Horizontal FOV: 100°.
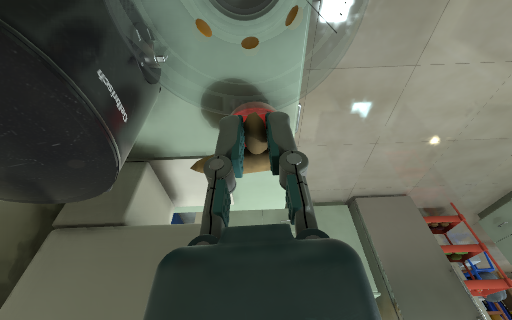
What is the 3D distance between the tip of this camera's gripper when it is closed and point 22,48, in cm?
16.2

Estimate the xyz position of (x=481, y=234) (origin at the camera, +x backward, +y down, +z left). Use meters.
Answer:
(-2.992, 1.026, -3.106)

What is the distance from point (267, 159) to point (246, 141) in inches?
0.64

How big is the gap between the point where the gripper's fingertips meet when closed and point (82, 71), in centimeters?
16.1

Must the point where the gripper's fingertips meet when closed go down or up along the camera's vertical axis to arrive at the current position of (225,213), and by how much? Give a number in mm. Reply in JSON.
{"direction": "down", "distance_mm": 34}

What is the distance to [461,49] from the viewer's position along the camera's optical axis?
1.17m

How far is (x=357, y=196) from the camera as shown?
7.249 ft

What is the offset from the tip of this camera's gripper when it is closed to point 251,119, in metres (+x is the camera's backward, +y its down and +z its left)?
(0.002, -0.009, 0.002)

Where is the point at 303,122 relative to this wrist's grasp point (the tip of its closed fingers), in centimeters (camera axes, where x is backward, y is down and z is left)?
(-138.4, -24.7, -32.9)

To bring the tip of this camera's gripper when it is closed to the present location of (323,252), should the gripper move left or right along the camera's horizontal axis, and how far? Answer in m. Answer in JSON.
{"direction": "right", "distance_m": 0.018}

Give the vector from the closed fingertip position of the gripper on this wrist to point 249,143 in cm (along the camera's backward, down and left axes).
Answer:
(-0.5, 0.3, 0.3)

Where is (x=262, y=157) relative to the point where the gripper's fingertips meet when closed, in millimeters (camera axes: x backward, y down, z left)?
(-9, 11, -4)

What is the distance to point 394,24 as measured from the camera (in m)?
1.07

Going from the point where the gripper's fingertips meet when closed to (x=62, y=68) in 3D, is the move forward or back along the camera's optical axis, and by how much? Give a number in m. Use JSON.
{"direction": "forward", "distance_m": 0.042}

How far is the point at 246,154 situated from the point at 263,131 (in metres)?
0.02

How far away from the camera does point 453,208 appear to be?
8.006 ft

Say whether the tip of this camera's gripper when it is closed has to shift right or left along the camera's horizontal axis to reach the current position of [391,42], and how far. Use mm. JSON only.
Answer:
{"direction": "right", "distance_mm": 708}

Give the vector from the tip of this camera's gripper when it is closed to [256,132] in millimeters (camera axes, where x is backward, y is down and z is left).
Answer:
(0, -3, -1)

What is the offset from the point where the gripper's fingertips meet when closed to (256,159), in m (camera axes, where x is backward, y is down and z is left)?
(-0.009, 0.012, -0.001)

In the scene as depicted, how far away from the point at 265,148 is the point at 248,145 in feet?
0.03
